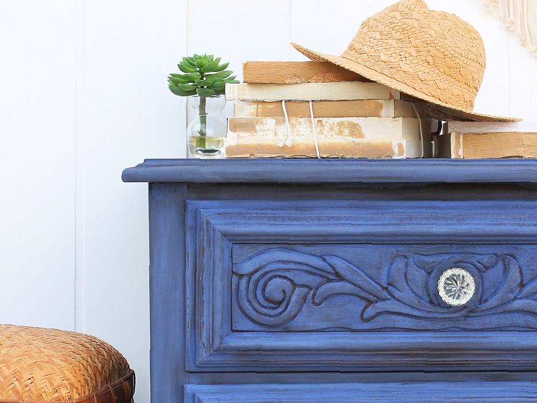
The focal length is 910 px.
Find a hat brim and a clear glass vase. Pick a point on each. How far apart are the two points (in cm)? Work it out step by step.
Hat brim: pixel (400, 87), depth ~ 104.1 cm
Clear glass vase: pixel (206, 127), depth ~ 120.3 cm
Difference in the image plane ~ 24.2 cm
Depth difference = 120.3 - 104.1 = 16.2 cm
Straight-line distance = sqrt(difference in the image plane**2 + depth difference**2) = sqrt(24.2**2 + 16.2**2) = 29.1 cm
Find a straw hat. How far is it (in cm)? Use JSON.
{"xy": [420, 58], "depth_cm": 107.3}
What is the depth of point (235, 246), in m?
0.993
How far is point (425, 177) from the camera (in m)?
0.983
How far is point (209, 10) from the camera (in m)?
1.317
